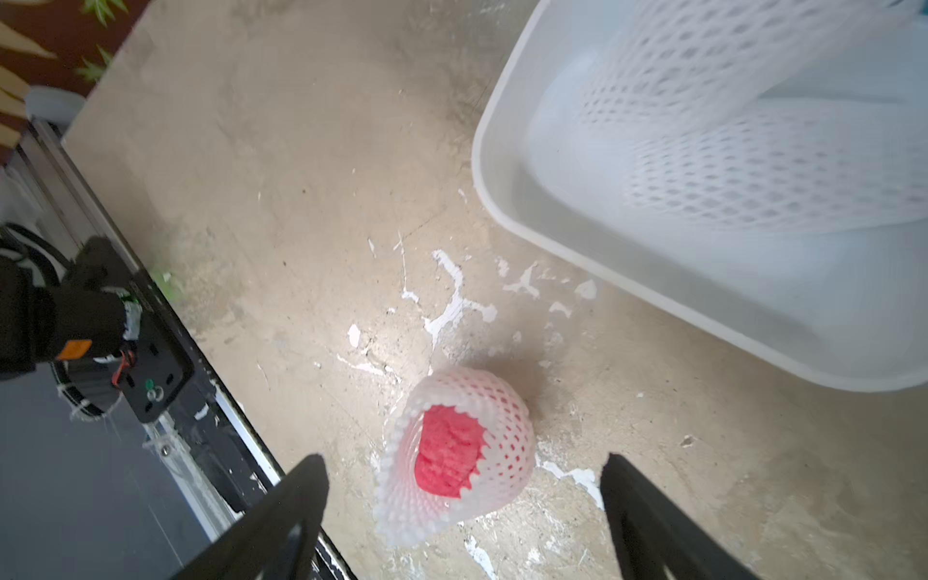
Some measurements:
- lateral move to align with the white tray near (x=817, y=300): Right 21.7 cm
- TCP to the white tray along tool axis: 11.5 cm
